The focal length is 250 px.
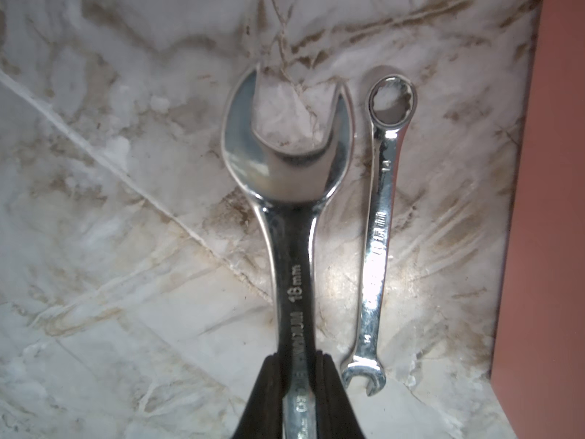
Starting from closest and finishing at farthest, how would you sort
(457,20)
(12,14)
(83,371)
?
(457,20) → (12,14) → (83,371)

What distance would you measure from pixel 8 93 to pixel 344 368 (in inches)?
9.74

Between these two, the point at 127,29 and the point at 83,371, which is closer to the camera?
the point at 127,29

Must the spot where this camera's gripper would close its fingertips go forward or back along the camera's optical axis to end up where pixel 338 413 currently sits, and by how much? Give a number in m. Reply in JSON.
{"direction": "back", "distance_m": 0.031}

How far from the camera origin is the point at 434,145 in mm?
118

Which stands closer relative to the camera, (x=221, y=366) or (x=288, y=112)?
(x=288, y=112)

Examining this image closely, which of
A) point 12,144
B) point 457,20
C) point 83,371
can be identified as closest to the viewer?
point 457,20

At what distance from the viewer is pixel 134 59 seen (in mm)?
127

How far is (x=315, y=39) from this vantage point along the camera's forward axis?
11.4 centimetres

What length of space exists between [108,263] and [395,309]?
0.18 m

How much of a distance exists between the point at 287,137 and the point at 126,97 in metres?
0.09

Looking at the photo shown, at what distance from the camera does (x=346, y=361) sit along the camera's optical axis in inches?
6.27

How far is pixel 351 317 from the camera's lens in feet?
0.49

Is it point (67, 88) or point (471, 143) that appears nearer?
point (471, 143)

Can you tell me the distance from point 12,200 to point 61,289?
0.06 meters

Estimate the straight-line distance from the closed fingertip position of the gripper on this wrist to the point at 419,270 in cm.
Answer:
8.5

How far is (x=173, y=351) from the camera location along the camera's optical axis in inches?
7.00

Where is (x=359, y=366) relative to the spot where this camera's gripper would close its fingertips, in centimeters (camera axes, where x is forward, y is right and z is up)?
(6.4, 4.1, -3.7)

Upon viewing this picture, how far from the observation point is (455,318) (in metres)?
0.14

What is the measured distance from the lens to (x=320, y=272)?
145mm

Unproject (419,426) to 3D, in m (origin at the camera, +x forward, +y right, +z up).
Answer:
(0.165, 0.089, -0.136)

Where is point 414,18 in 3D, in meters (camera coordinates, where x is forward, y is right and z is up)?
(0.106, 0.052, 0.081)

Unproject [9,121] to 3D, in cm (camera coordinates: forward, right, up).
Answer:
(14.6, -16.0, 5.2)

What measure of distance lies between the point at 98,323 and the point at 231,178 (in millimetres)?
148

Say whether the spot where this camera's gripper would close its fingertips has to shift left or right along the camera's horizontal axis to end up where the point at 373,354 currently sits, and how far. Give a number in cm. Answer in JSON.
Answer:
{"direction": "right", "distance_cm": 4.9}

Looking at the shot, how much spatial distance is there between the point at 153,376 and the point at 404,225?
20.7cm

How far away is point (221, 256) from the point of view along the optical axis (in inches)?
5.95
